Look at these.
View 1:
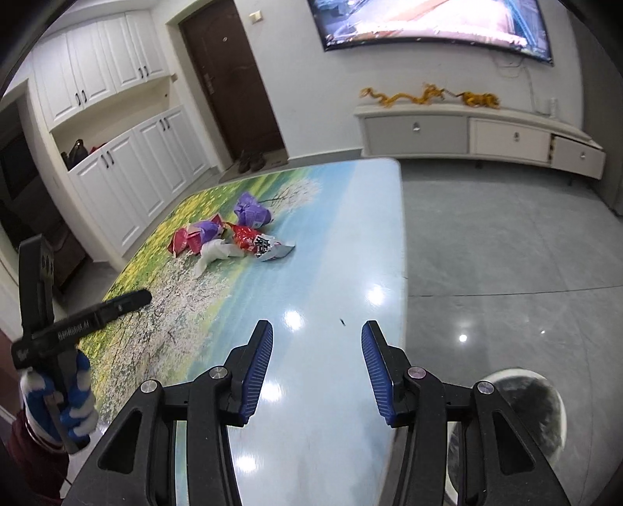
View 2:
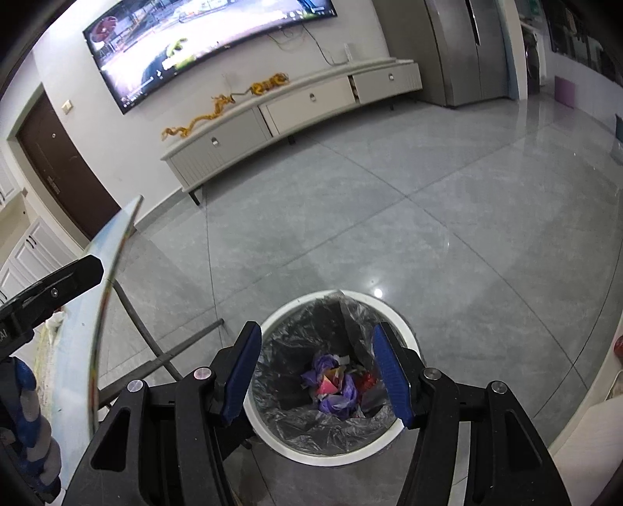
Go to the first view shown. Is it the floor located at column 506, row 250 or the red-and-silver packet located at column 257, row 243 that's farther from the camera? The floor.
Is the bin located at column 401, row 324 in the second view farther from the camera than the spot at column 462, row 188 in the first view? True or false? False.
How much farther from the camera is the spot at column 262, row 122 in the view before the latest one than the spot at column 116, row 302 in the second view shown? 1.020 metres.
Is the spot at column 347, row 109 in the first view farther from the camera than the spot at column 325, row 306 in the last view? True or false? True.
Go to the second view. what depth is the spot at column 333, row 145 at Roughly 1.260 metres.
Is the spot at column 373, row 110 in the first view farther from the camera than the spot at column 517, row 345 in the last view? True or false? True.
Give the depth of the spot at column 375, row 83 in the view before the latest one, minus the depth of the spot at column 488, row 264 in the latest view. 0.587 metres.
